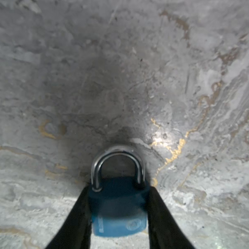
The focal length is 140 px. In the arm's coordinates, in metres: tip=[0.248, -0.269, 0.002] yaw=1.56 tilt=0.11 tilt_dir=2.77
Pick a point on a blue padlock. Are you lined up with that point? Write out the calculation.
Blue padlock: at (117, 207)
Where the gripper would land: (119, 196)
Offset right in the picture ≈ -0.002 m
Offset up in the picture ≈ 0.006 m, after correcting for the viewing angle (in raw pixels, the point is below the landing spot)
Picture right, in the arm's axes = (cos(yaw), sin(yaw)) = (cos(1.56), sin(1.56)) = (0.011, 1.000)
Picture up, in the arm's axes = (-sin(yaw), cos(yaw)) = (-1.000, 0.011)
Move = offset right * picture right + offset up * picture up = -0.002 * (0.011, 1.000) + 0.006 * (-1.000, 0.011) = (-0.006, -0.002) m
New position = tip + move = (0.248, -0.269) + (-0.006, -0.002) = (0.242, -0.271) m
Length of the move = sqrt((-0.006)^2 + (-0.002)^2) = 0.006 m
Lined up (within 0.02 m)? 0.006 < 0.02, so yes
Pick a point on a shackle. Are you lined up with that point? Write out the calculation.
Shackle: at (117, 164)
Where the gripper would land: (119, 196)
Offset right in the picture ≈ -0.001 m
Offset up in the picture ≈ 0.022 m
Picture right, in the arm's axes = (cos(yaw), sin(yaw)) = (cos(1.56), sin(1.56)) = (0.011, 1.000)
Picture up, in the arm's axes = (-sin(yaw), cos(yaw)) = (-1.000, 0.011)
Move = offset right * picture right + offset up * picture up = -0.001 * (0.011, 1.000) + 0.022 * (-1.000, 0.011) = (-0.022, -0.001) m
New position = tip + move = (0.248, -0.269) + (-0.022, -0.001) = (0.226, -0.270) m
Length of the move = sqrt((-0.022)^2 + (-0.001)^2) = 0.022 m
Lined up (within 0.02 m)? 0.022 >= 0.02, so no
